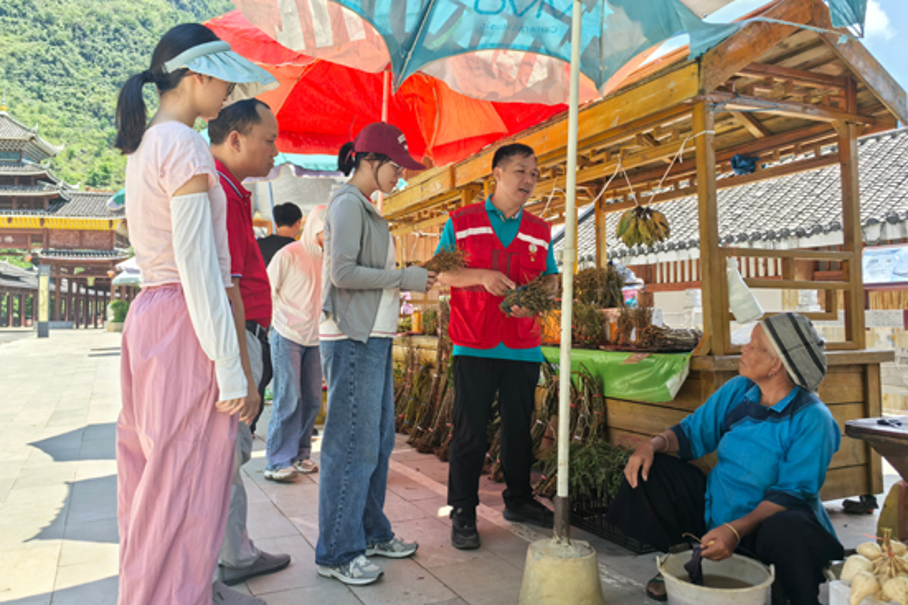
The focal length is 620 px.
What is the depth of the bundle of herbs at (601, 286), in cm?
414.5
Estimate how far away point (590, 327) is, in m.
3.947
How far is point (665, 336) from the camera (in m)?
3.529
